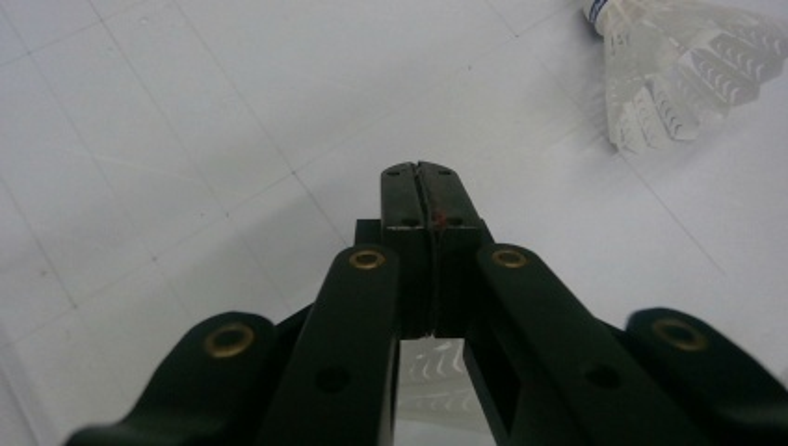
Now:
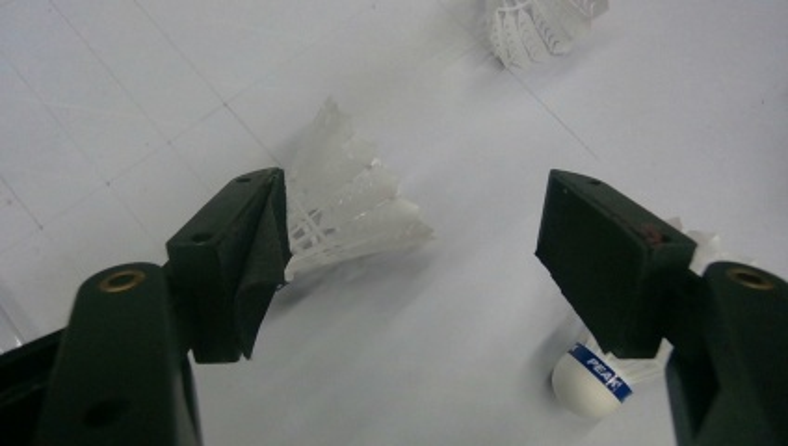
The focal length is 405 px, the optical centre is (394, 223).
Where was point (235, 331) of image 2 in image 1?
on the gripper
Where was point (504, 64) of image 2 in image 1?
[617, 147]
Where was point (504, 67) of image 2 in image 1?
[616, 151]
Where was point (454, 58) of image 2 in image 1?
[559, 136]
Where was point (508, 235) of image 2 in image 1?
hidden
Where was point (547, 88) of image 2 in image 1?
[665, 180]
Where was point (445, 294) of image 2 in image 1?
hidden
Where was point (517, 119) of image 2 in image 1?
[629, 217]
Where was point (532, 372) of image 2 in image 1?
out of view
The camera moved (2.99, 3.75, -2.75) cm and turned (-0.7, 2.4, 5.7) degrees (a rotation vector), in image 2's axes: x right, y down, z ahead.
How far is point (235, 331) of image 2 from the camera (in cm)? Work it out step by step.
Same point in image 1: it moves with the camera, so can't triangulate
Estimated depth ≈ 7.8 cm
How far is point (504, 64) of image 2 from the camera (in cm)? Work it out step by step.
Same point in image 1: (617, 147)
Lens distortion: small
Corrected for the turn = (617, 147) rotated by (0.7, -2.4, -5.7) degrees = (587, 123)
Shift in x = 587 − 504 = 83 px
Pixels from centre = 587 − 394 = 193 px
Depth = (focal length × move right − pixels from centre × move ahead) ÷ shift = (405 × 2.99 − 193 × (-2.75)) ÷ 83 = (1210.95 − (-530.75)) ÷ 83 = 1741.7 ÷ 83 = 21.0 cm
